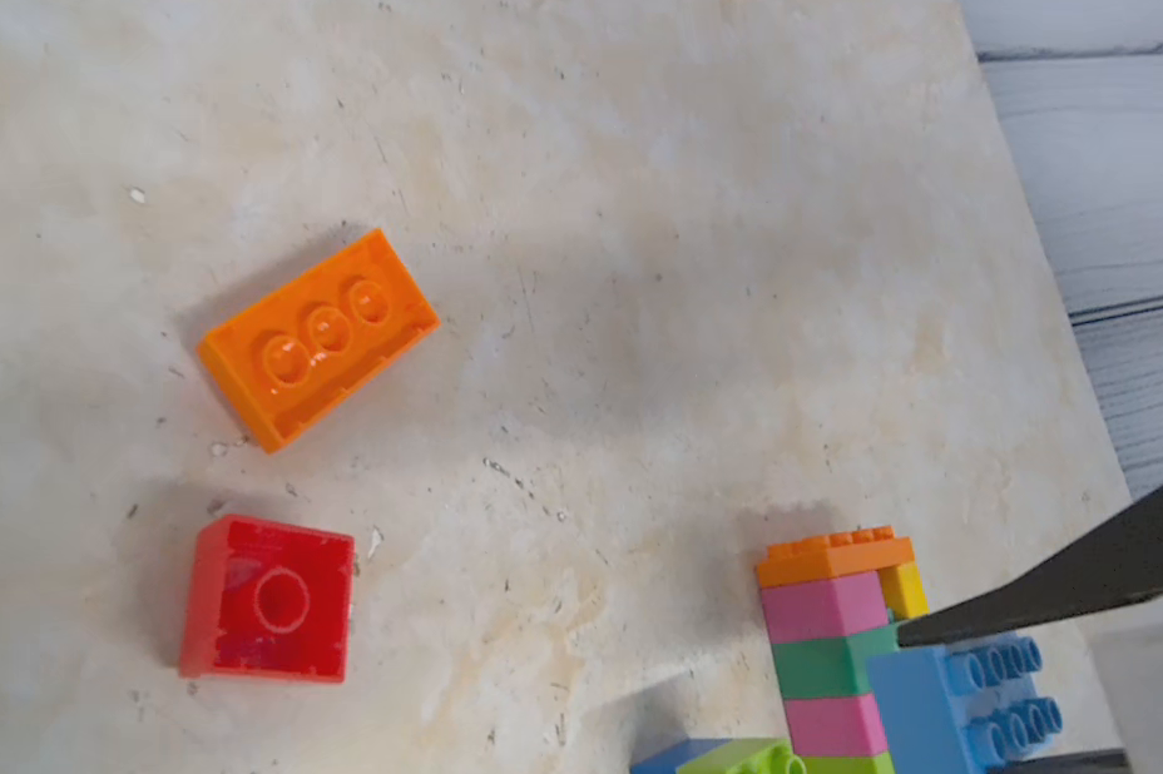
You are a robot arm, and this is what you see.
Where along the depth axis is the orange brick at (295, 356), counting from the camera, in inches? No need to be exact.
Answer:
8 in.
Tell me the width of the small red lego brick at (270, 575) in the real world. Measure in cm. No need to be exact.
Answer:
3 cm.
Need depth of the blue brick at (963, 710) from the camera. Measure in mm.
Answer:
204 mm.
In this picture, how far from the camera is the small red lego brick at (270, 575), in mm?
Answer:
184 mm.
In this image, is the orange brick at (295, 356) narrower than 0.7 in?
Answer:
No.
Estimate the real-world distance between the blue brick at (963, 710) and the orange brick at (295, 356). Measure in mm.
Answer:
182 mm.
